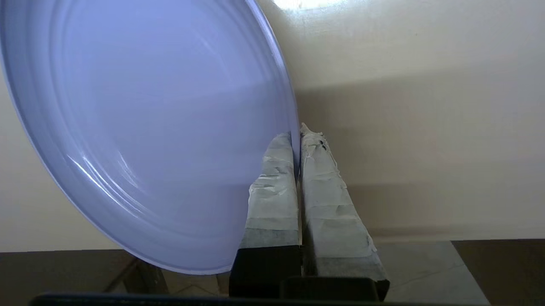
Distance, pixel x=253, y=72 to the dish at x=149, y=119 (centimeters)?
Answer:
About 8.7 centimeters.
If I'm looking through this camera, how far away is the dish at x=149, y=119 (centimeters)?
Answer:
Roughly 18.7 centimeters from the viewpoint.
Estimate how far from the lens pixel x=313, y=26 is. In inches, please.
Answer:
Approximately 6.2 inches.
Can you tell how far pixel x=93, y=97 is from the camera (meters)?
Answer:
It's roughly 0.188 meters from the lens.
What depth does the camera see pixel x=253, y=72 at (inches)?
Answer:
5.7 inches from the camera.
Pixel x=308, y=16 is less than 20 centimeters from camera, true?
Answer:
yes
